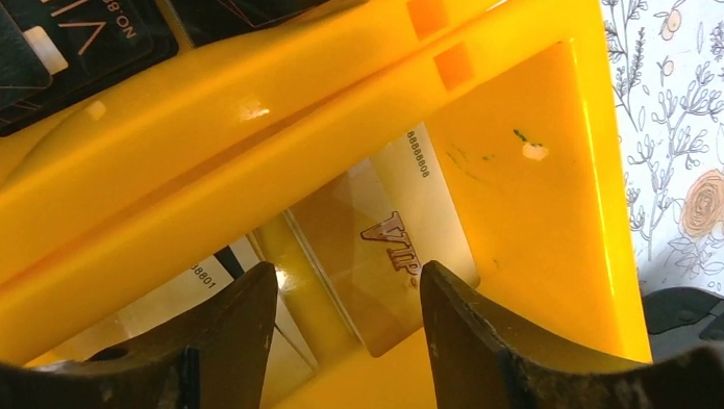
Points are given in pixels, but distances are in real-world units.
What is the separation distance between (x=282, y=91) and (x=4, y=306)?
4.9 cm

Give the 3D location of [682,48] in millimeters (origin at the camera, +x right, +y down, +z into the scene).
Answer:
(150, -73, 214)

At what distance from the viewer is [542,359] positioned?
70mm

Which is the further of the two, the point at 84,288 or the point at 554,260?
the point at 554,260

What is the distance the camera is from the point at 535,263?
0.14 m

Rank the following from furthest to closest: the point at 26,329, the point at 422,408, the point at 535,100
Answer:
1. the point at 422,408
2. the point at 535,100
3. the point at 26,329

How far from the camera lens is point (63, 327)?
0.06 meters

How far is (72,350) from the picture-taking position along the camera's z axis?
13.3 centimetres

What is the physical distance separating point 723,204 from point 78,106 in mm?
318

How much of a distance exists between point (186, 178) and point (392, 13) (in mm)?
42

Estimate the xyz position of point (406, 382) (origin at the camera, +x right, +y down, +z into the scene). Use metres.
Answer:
(0.016, 0.065, 0.163)

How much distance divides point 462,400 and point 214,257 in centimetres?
9.0

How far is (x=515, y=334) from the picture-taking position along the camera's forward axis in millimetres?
85

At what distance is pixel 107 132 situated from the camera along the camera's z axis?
0.06m

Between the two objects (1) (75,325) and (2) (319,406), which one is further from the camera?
(2) (319,406)

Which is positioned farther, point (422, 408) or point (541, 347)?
point (422, 408)

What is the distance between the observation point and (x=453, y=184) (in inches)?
6.35

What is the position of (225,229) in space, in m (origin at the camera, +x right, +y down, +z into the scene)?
(-0.021, 0.004, 0.070)

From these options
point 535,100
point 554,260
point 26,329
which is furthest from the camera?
point 554,260

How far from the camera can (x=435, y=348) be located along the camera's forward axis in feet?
0.40

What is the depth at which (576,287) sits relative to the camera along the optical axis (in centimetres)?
13.0

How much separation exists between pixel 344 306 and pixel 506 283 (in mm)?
60
